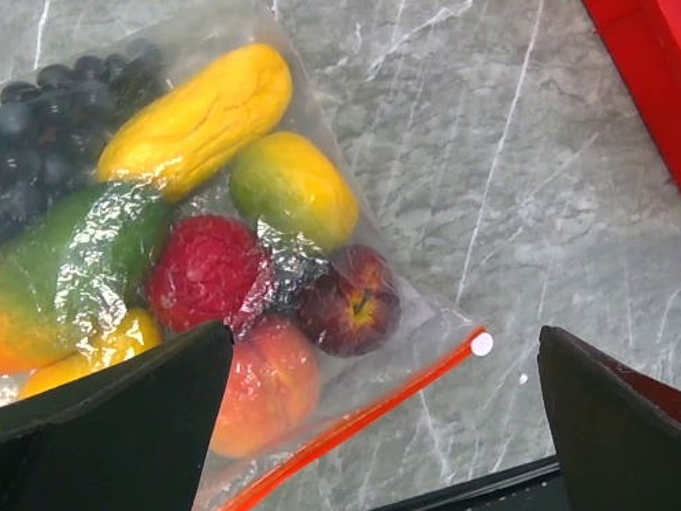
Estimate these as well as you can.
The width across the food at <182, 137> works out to 4 cm.
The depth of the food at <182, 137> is 27 cm.
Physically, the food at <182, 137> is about 11 cm in length.
